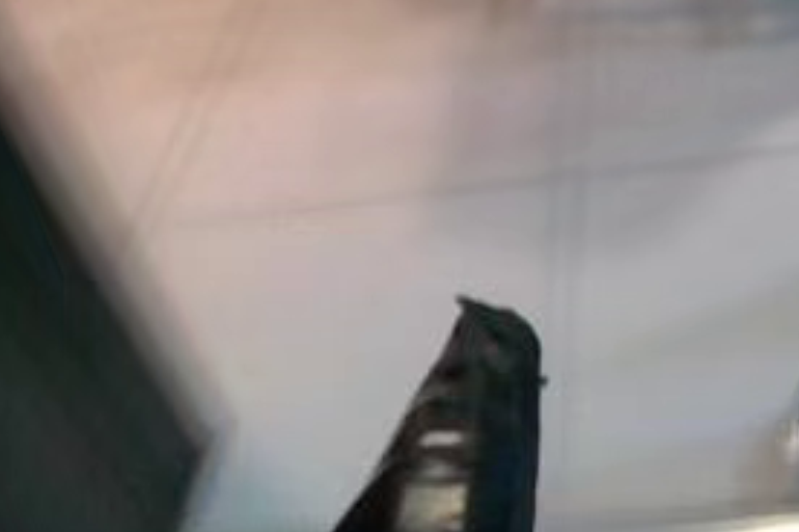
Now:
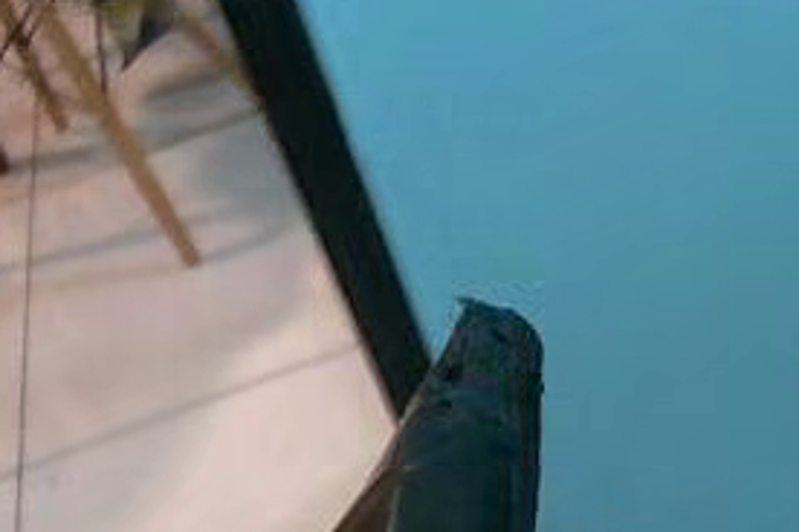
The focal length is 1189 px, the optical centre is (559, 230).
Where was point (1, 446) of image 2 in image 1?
[552, 156]
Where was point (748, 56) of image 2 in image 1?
out of view
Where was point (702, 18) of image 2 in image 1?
out of view
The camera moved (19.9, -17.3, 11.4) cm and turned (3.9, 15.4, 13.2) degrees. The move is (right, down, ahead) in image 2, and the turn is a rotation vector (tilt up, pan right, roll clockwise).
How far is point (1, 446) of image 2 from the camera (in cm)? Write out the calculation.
Same point in image 1: (552, 156)
Lens distortion: small
Corrected for the turn = (552, 156) rotated by (-3.9, -15.4, -13.2) degrees = (219, 277)
Disparity in x = 219 − 1 = 218 px
Pixels from centre = 219 − 559 = -340 px
Depth = (focal length × move right − pixels from centre × move ahead) / disparity = (1189 × 19.9 − (-340) × 11.4) / 218 = (23661.1 − (-3876)) / 218 = 27537.1 / 218 = 126.3 cm
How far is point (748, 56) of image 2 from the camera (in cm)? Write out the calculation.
Same point in image 1: out of view, so can't triangulate
Estimated depth ≈ 55.4 cm
